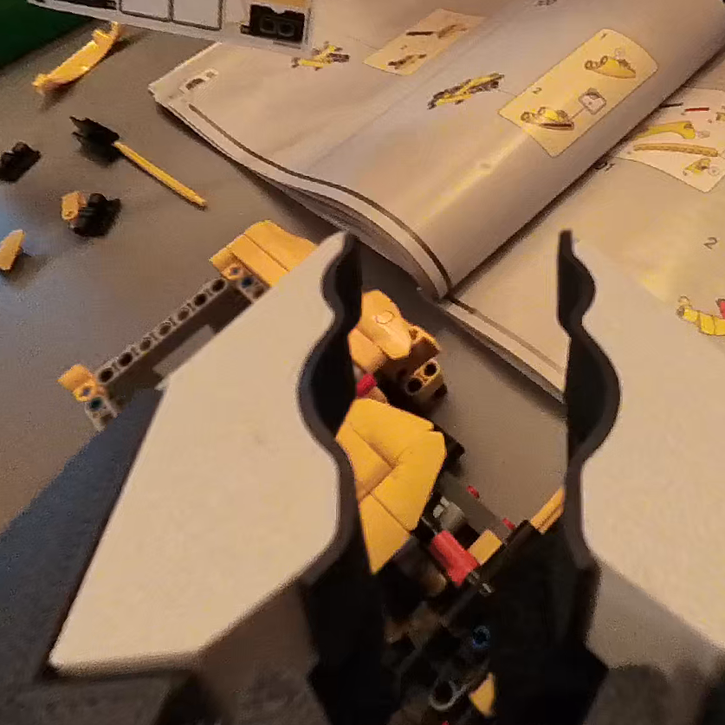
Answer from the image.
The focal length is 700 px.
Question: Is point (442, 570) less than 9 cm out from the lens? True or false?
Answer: false

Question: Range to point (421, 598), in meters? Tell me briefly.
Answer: Relative to the camera, point (421, 598) sits at a depth of 0.197 m.

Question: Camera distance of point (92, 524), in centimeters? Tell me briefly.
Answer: The distance between the lens and point (92, 524) is 8.1 cm.

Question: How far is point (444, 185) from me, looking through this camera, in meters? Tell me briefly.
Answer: The distance between the lens and point (444, 185) is 0.266 m.

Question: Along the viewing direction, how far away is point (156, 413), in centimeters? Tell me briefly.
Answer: Point (156, 413) sits 9.5 cm from the camera.

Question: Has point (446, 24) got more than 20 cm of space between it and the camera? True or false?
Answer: true

